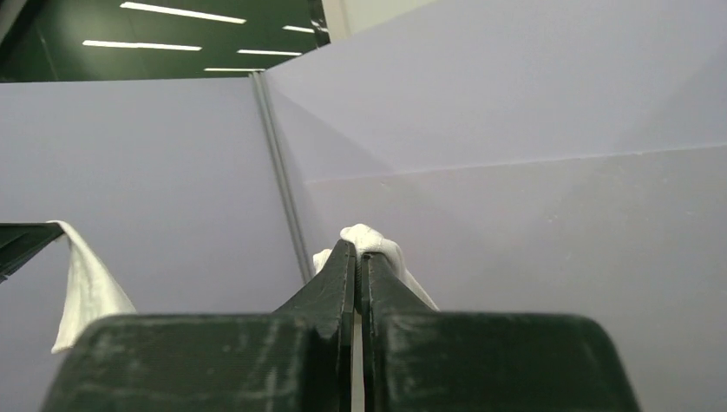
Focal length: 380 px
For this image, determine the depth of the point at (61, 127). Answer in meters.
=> 0.767
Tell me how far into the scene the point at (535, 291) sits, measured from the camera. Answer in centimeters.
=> 79.8
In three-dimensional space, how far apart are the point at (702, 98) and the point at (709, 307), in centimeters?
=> 35.0
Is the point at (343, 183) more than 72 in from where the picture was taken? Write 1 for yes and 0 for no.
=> 0
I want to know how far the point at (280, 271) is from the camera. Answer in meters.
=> 1.171
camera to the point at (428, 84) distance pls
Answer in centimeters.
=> 81.0
